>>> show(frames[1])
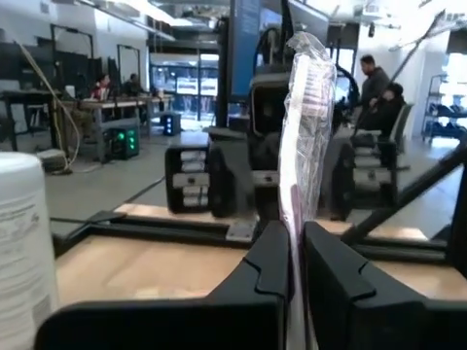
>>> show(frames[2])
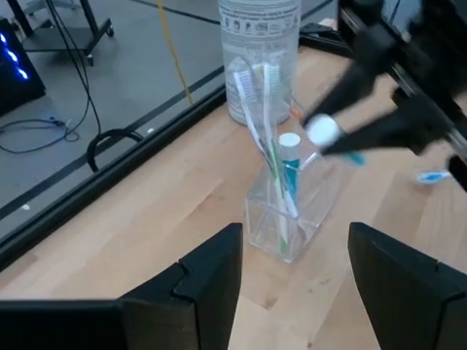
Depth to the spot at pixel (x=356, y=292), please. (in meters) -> 0.30 m
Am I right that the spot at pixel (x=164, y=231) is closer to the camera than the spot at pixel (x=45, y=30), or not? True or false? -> True
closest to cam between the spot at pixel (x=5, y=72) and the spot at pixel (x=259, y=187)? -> The spot at pixel (x=259, y=187)
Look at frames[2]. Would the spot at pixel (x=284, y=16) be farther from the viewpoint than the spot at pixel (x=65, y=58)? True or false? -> False
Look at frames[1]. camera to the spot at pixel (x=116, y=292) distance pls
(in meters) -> 0.48 m
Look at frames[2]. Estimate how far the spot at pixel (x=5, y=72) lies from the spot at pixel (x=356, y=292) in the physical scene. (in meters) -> 2.44 m
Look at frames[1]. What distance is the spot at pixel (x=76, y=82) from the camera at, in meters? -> 4.47 m
